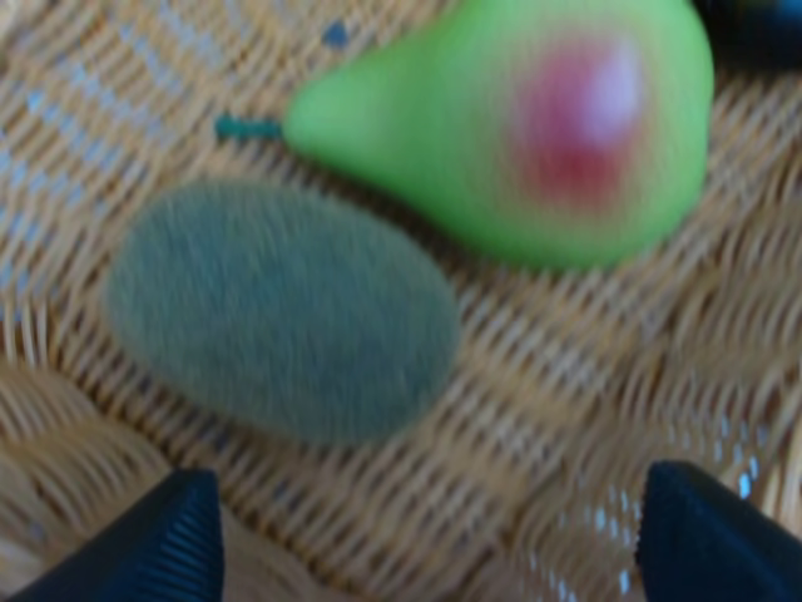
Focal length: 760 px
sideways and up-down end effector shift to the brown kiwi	2.7 cm to the left / 1.5 cm up
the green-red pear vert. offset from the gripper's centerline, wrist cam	4.7 cm up
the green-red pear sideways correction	1.8 cm to the right
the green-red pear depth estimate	15.1 cm
